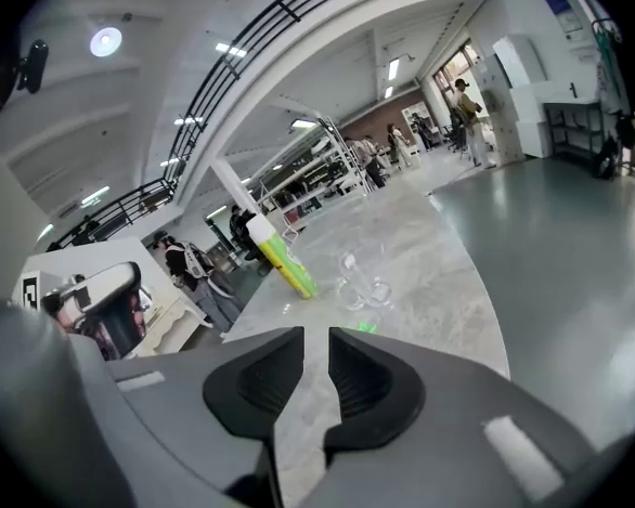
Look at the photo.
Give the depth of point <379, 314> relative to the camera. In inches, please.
about 10.7 inches
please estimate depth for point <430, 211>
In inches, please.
about 16.1 inches
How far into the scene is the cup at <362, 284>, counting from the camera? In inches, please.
about 14.0 inches
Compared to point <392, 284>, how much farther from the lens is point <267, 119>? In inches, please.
about 99.7 inches
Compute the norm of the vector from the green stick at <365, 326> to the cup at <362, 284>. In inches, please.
about 4.2 inches
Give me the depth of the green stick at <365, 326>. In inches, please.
about 10.6 inches
